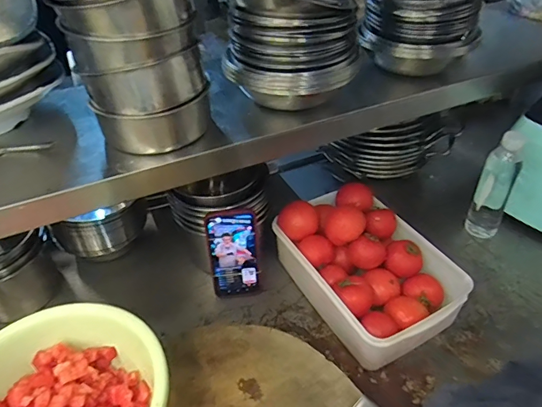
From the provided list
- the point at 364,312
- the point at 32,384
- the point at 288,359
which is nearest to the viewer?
the point at 32,384

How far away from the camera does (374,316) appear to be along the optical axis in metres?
0.62

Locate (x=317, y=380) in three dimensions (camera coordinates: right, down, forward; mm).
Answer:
(57, 216, 519)

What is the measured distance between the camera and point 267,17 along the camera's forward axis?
0.53 metres

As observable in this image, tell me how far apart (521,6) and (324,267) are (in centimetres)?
68.9

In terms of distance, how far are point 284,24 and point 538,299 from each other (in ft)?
1.92

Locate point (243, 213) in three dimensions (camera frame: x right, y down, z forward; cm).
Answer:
(-4.1, 1.5, 64.4)

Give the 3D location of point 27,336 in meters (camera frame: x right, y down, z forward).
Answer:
(-0.289, 0.157, 0.504)

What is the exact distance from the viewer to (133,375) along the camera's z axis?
1.657 ft

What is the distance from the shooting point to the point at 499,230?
78.1 cm

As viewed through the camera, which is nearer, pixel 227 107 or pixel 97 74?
pixel 97 74

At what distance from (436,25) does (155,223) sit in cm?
61.0

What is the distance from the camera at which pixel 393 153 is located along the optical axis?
0.84 m

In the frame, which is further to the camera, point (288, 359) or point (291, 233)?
point (291, 233)

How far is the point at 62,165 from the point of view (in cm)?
54.4

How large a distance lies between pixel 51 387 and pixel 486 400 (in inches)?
21.33

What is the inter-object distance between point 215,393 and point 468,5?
604 mm

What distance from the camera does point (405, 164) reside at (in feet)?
2.83

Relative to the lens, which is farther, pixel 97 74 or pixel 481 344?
pixel 481 344

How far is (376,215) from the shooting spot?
2.290 ft

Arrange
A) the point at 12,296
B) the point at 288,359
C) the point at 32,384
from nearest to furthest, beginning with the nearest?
the point at 32,384 < the point at 288,359 < the point at 12,296

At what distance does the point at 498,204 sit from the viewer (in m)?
0.80

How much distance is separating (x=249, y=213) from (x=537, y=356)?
0.47 meters
